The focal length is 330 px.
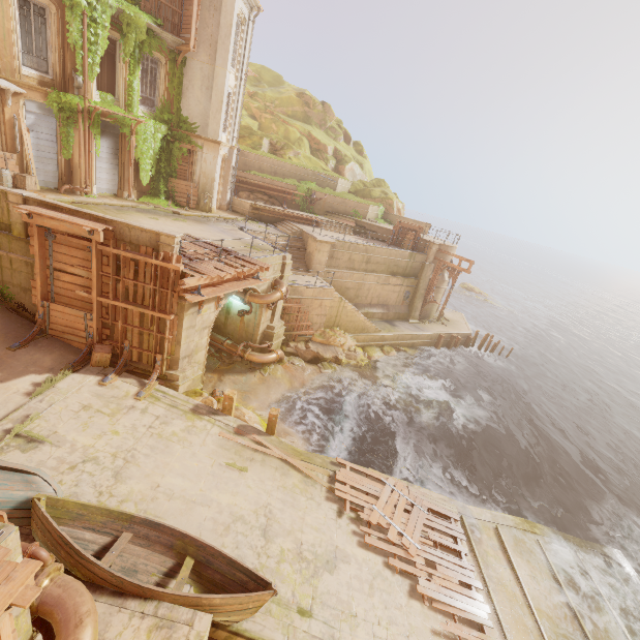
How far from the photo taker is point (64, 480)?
837 centimetres

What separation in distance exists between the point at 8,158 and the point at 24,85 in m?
3.29

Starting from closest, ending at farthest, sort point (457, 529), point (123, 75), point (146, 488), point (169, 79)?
point (146, 488) → point (457, 529) → point (123, 75) → point (169, 79)

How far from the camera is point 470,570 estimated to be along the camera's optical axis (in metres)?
11.1

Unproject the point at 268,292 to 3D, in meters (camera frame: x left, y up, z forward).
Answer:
(2.73, 1.49, 17.32)

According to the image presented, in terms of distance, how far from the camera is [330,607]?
8522mm

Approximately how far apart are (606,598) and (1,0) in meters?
32.5

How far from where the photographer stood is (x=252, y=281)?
14265mm

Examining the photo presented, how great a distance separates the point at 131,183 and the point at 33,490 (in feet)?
58.9

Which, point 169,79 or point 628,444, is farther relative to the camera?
point 628,444

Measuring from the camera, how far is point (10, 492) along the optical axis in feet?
22.4

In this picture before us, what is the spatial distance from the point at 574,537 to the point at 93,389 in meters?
19.8

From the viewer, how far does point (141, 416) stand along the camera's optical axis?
10.9 m

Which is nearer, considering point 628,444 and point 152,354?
point 152,354

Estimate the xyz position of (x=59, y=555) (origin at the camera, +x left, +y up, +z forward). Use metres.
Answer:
(5.12, -4.62, 6.49)

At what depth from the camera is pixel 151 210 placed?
63.5 feet

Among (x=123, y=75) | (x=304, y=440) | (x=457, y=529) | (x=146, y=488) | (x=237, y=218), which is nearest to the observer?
(x=146, y=488)

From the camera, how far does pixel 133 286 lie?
11.6 m

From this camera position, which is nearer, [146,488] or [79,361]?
[146,488]

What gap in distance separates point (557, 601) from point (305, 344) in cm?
1554

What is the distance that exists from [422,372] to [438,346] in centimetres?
374

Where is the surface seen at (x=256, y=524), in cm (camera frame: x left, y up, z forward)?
(182, -585, 951)

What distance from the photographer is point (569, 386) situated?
31.8m
